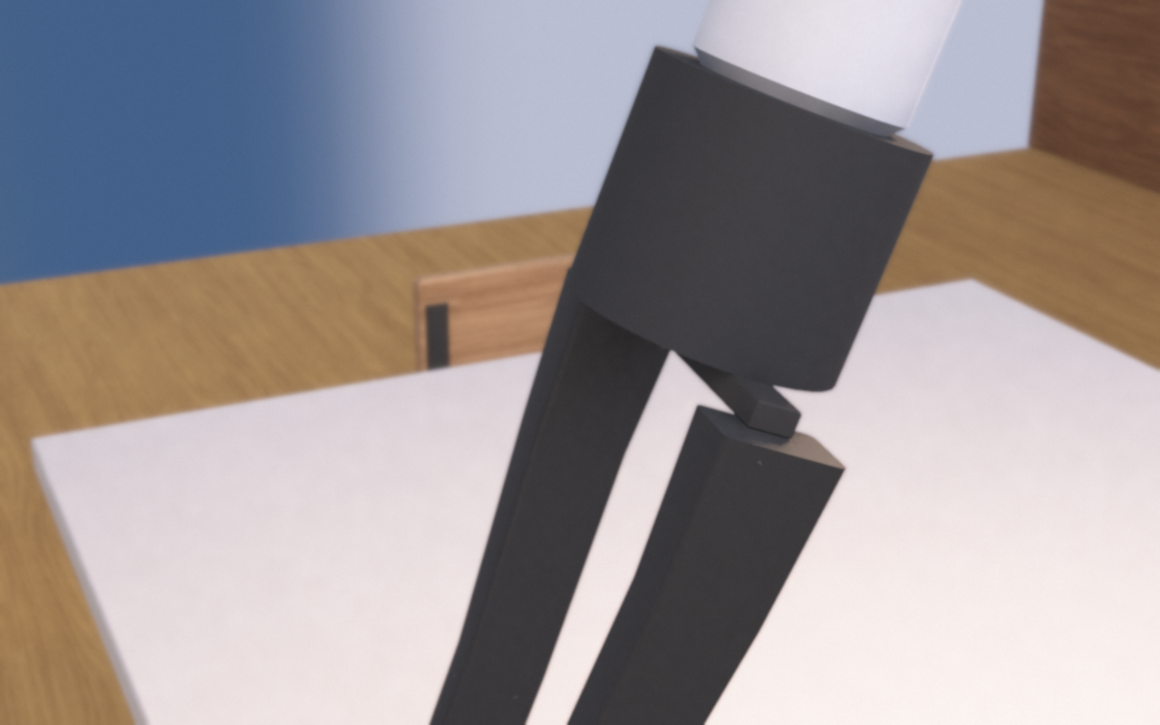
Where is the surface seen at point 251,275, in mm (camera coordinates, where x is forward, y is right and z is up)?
(4481, -868, 229)

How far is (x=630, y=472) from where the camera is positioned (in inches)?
53.08

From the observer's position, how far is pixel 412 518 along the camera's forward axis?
1.273 m

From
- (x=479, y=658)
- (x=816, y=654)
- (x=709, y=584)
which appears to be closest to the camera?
(x=709, y=584)

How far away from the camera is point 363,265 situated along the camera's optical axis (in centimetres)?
456.7

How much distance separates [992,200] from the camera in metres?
5.150

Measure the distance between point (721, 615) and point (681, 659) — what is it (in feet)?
0.040

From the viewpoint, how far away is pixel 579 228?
487.2 cm

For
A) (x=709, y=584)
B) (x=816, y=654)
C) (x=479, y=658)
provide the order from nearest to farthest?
1. (x=709, y=584)
2. (x=479, y=658)
3. (x=816, y=654)

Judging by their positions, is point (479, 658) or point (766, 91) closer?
point (766, 91)

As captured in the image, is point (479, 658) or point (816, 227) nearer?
point (816, 227)

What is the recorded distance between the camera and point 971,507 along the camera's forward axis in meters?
1.294

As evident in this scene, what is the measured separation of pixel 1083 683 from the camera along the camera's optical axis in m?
1.070

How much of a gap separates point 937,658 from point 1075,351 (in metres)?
0.585

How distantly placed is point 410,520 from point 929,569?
38.2 centimetres

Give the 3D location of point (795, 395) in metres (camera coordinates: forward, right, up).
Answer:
(1.493, 0.189, -0.029)

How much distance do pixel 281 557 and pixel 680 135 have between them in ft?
3.062

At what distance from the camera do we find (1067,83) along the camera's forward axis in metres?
5.518

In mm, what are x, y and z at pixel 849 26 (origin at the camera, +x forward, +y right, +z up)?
(325, 52, 64)

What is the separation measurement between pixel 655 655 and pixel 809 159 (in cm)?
10.0

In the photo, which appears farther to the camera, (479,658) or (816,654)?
(816,654)

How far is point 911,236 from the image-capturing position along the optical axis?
189.95 inches

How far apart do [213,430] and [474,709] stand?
41.01 inches
